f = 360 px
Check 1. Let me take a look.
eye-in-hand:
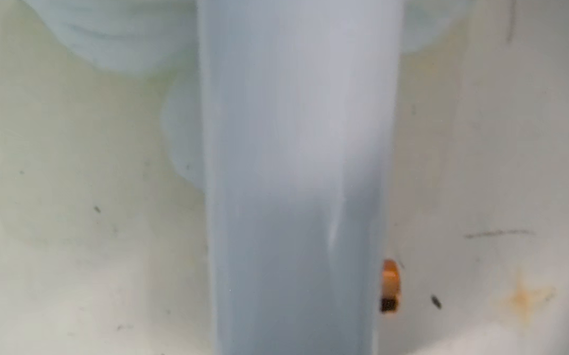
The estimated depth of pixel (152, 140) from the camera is 9.7 cm.
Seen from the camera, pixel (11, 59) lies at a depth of 9.6 cm.
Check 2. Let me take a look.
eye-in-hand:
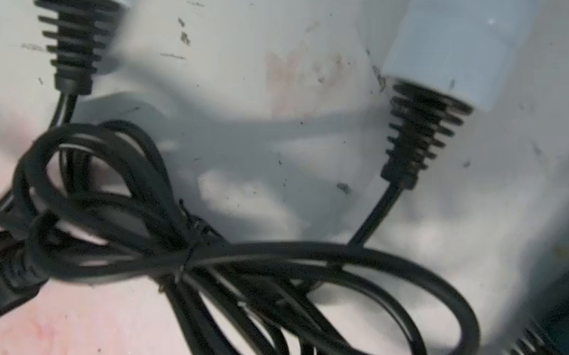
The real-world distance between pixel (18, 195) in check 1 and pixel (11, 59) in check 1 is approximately 3.5 cm.
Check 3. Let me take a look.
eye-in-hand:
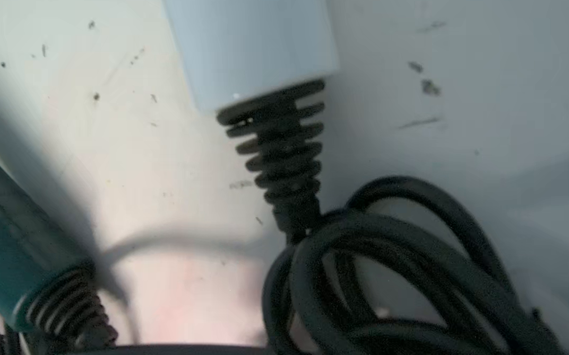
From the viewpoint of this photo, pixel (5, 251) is 12.8 cm away.
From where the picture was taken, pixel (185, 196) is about 11.8 cm away.
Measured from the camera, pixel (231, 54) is 6.9 cm away.
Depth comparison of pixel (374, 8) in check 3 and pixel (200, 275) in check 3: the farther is pixel (200, 275) in check 3.
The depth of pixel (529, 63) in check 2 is 12.1 cm.
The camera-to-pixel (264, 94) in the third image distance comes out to 7.2 cm.
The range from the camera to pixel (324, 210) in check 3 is 9.4 cm.
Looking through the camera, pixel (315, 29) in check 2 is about 12.4 cm away.
